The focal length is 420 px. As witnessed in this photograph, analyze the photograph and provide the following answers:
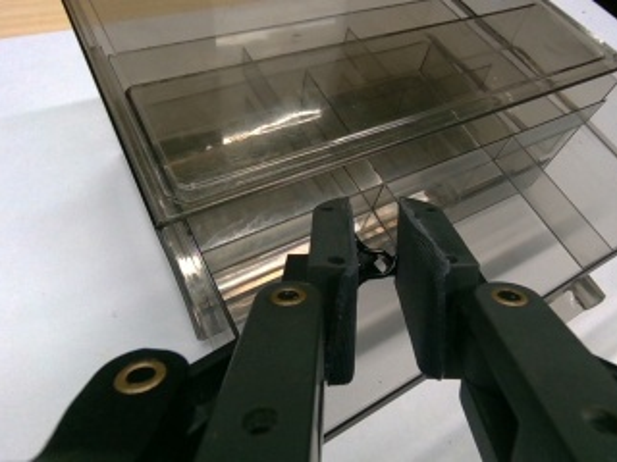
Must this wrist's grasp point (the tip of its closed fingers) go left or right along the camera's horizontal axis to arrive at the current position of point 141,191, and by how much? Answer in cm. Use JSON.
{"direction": "left", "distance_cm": 6.8}

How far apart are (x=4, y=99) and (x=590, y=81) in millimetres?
340

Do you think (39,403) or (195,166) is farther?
(39,403)

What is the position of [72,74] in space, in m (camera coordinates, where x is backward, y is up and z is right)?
(-0.296, 0.106, -0.159)

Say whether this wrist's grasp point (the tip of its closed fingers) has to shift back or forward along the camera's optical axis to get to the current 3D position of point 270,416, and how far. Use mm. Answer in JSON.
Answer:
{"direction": "back", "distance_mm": 61}

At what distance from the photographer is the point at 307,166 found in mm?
138

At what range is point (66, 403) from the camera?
19.0cm

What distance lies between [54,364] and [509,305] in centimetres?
20.2

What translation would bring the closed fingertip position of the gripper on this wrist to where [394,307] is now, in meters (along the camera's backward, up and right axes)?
(-0.115, -0.034, 0.028)

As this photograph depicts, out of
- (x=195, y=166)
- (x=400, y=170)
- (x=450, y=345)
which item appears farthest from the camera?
(x=400, y=170)

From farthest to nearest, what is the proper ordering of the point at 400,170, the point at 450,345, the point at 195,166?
the point at 400,170 → the point at 195,166 → the point at 450,345

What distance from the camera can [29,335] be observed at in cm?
20.3

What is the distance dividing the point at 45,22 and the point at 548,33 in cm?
35.7

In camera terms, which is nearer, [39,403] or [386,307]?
[39,403]

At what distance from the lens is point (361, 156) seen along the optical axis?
145 millimetres

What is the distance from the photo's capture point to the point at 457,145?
0.564ft

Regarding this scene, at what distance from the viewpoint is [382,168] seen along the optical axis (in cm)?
16.0

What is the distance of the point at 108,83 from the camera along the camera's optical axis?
0.149 meters

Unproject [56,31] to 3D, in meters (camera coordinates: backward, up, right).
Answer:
(-0.318, 0.144, -0.181)

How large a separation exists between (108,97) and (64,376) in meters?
0.128

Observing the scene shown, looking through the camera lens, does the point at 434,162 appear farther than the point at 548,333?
Yes

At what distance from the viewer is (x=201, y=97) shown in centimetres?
15.4

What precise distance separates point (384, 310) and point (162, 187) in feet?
0.464

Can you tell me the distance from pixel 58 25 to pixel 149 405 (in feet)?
1.216

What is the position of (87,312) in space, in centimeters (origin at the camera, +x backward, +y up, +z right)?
(-21.1, -4.0, -10.6)

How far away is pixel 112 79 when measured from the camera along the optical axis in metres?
0.150

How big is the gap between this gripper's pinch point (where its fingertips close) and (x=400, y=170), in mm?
63
